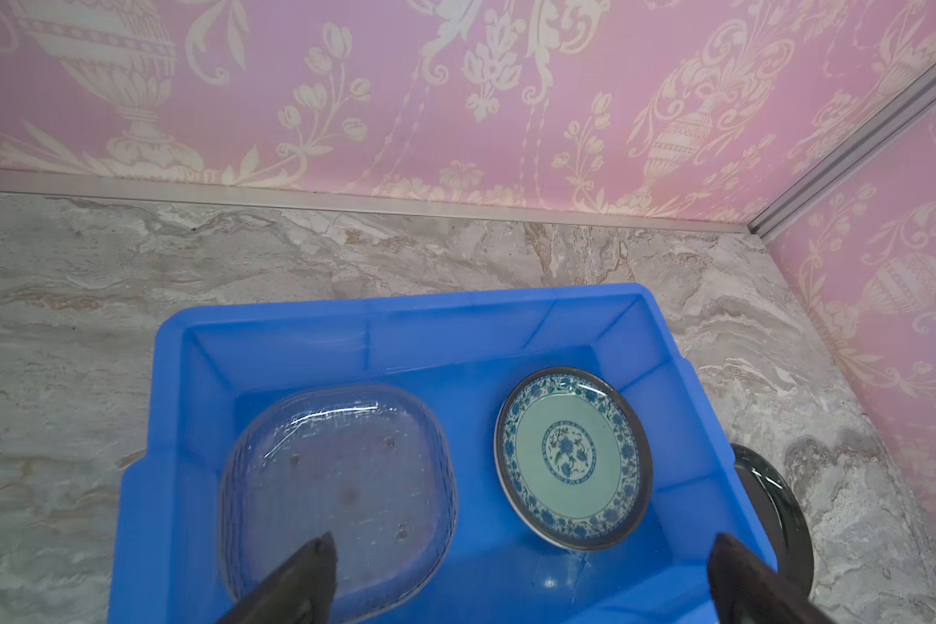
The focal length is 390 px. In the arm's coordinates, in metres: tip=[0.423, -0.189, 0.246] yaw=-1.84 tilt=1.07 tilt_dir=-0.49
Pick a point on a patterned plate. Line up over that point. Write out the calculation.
Patterned plate: at (573, 458)
Where the gripper would land: (409, 578)
Error right in the image ≈ 0.134 m
Error up in the image ≈ 0.089 m
Image right, in the arm's axes = (cos(yaw), sin(yaw)) = (cos(-1.84), sin(-1.84)) = (-0.266, -0.964)
Image up, in the arm's axes = (-sin(yaw), cos(yaw)) = (0.964, -0.266)
Move = error right × image right + error up × image up = 0.134 × (-0.266, -0.964) + 0.089 × (0.964, -0.266) = (0.050, -0.153) m
Goal = tip + move = (0.423, -0.189) + (0.050, -0.153) = (0.473, -0.342) m
Distance to move = √(0.050² + (-0.153)²) = 0.161 m
Lined up to begin with (within 0.02 m)? 0.161 ≥ 0.02, so no
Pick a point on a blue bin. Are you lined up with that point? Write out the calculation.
Blue bin: at (524, 612)
Where the gripper would land: (409, 578)
Error right in the image ≈ 0.092 m
Error up in the image ≈ -0.020 m
Image right, in the arm's axes = (cos(yaw), sin(yaw)) = (cos(-1.84), sin(-1.84)) = (-0.266, -0.964)
Image up, in the arm's axes = (-sin(yaw), cos(yaw)) = (0.964, -0.266)
Move = error right × image right + error up × image up = 0.092 × (-0.266, -0.964) + (-0.020) × (0.964, -0.266) = (-0.044, -0.083) m
Goal = tip + move = (0.423, -0.189) + (-0.044, -0.083) = (0.379, -0.272) m
Distance to move = √((-0.044)² + (-0.083)²) = 0.094 m
Lined up (within 0.02 m)? 0.094 ≥ 0.02, so no
